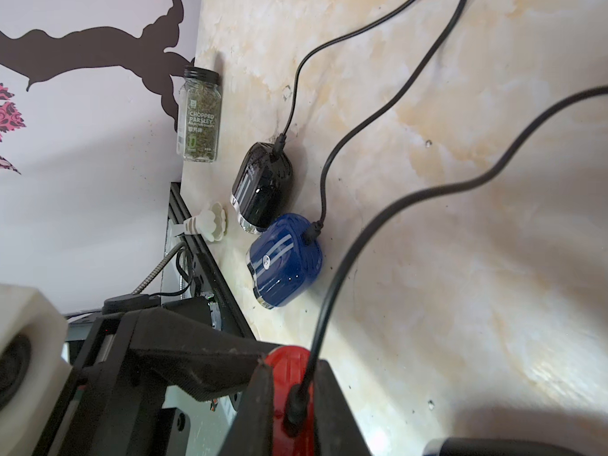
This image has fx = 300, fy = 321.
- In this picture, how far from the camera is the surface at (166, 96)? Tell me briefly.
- Roughly 518 millimetres from the viewpoint.
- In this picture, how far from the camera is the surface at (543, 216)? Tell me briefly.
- Roughly 120 millimetres from the viewpoint.
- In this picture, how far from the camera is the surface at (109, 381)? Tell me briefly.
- Roughly 125 millimetres from the viewpoint.
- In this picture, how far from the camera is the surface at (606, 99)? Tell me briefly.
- Roughly 104 millimetres from the viewpoint.
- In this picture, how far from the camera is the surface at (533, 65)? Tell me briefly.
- Roughly 119 millimetres from the viewpoint.
